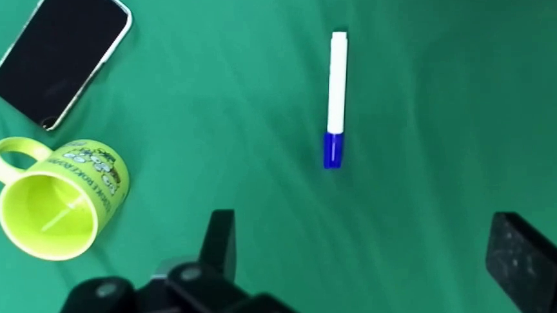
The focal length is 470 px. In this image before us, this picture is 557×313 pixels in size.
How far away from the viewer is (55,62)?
451 millimetres

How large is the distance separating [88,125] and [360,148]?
0.28 metres

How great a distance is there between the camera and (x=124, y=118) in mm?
476

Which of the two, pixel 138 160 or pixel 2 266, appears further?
pixel 2 266

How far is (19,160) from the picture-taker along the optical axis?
0.49 metres

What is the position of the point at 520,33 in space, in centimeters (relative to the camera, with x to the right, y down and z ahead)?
(22.3, -11.4, 44.3)

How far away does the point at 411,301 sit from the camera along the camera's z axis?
539 millimetres

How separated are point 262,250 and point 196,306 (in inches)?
16.81

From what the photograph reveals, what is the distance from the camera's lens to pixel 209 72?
18.08 inches

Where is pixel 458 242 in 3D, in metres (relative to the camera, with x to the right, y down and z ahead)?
(0.196, 0.094, 0.514)

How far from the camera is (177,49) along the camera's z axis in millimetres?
453

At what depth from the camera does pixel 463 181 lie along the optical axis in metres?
0.49

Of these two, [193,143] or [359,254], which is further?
[359,254]

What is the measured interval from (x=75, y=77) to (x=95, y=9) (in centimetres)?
6.7

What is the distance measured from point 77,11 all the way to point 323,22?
22.6cm

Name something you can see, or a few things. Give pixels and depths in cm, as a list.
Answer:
- dark phone (62, 48): 44.7 cm

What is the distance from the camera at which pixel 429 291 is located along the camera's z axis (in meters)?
0.53

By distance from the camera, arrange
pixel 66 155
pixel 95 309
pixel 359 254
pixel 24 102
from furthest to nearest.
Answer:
1. pixel 359 254
2. pixel 24 102
3. pixel 66 155
4. pixel 95 309
